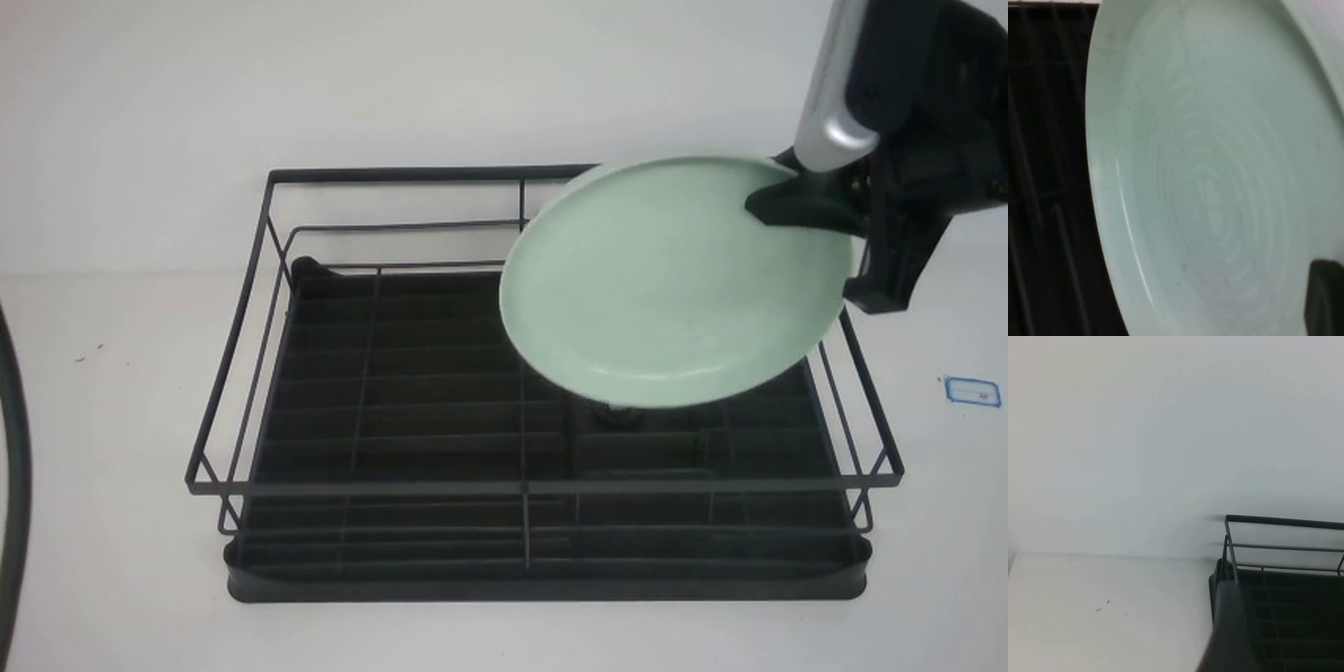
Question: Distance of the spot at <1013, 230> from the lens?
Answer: 331 mm.

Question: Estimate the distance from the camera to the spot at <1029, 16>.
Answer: 394 mm.

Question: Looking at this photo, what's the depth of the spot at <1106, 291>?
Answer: 340 mm.

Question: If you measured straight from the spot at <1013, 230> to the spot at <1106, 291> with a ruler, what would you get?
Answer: 87 mm.

